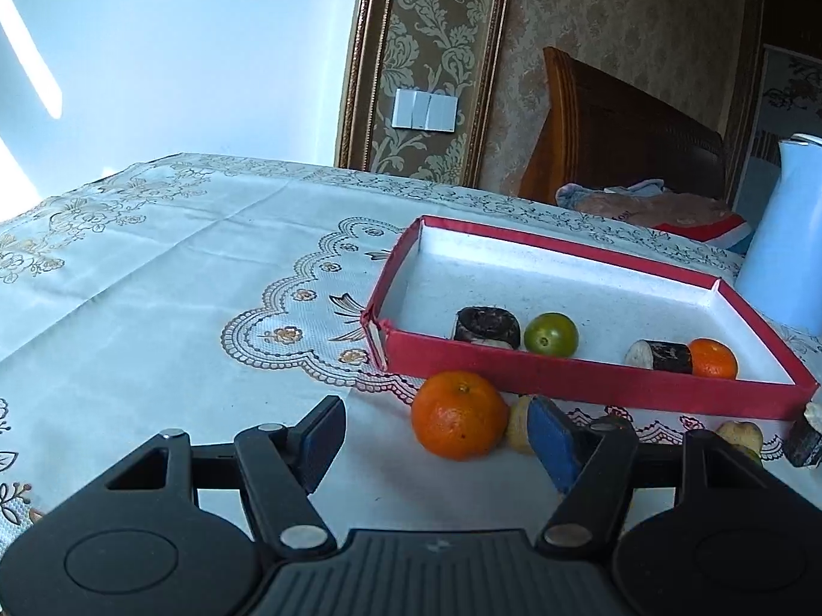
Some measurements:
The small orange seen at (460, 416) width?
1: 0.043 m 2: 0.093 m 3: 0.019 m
1

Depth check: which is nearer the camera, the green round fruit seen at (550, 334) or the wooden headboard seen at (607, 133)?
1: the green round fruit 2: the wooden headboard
1

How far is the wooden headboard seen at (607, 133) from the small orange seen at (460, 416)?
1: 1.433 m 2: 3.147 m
1

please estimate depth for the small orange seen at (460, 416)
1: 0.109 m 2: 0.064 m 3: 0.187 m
3

